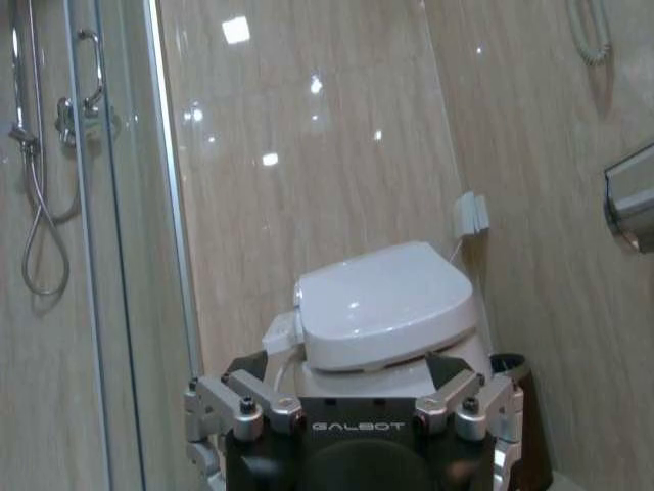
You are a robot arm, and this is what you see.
Q: Guess how far the spot at [406, 387] is from the lens.
A: roughly 539 mm
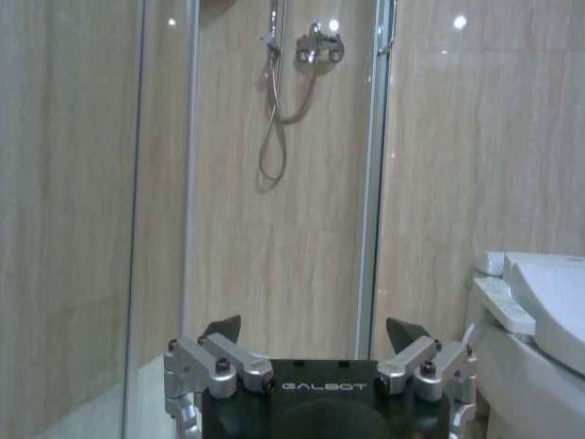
Q: Guess how far the spot at [400, 303] is from the lens.
A: roughly 1259 mm
